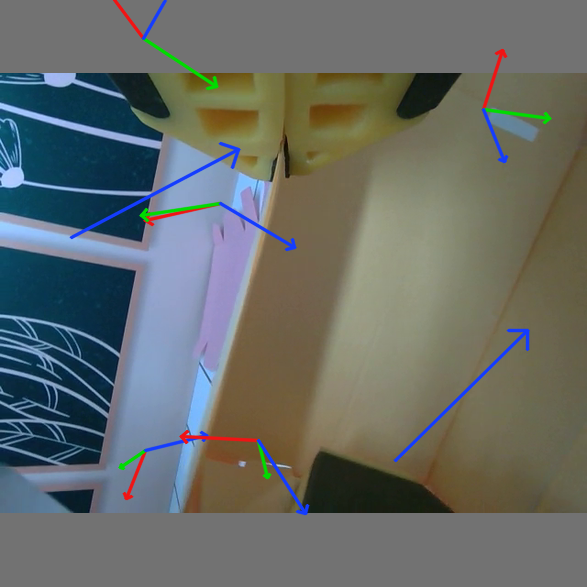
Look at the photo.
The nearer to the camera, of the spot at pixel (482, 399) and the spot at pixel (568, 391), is the spot at pixel (568, 391).
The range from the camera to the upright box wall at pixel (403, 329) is 14.6 cm.
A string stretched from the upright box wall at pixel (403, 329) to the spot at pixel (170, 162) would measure 49.3 cm.
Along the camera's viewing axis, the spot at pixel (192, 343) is 58.2 cm out.
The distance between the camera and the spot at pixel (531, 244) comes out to 13.7 cm.
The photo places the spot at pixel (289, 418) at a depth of 15.3 cm.
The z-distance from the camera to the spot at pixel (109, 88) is 49.0 cm.
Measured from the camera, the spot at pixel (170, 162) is 53.3 cm away.
